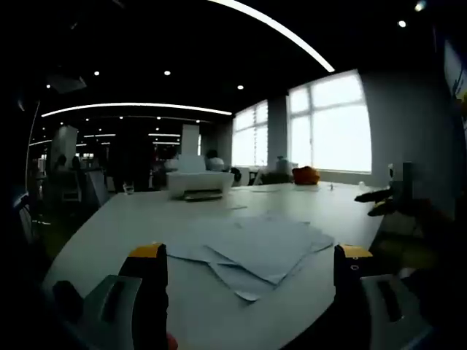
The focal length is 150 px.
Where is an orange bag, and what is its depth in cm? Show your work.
Pixel: (306, 175)
Edge pixels: (292, 175), (319, 175)
Size in the image = 319 - 292 = 27 px
Physical size ≈ 31.7 cm
Distance = focal length * physical size / size in the image = 150 * 31.7 / 27 = 176.1 cm
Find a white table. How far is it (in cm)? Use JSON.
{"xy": [131, 219], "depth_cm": 43.6}
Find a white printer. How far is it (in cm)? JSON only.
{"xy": [198, 182], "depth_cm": 91.2}
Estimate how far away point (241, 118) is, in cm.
465.1
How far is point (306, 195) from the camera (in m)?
1.029
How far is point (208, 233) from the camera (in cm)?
41.9
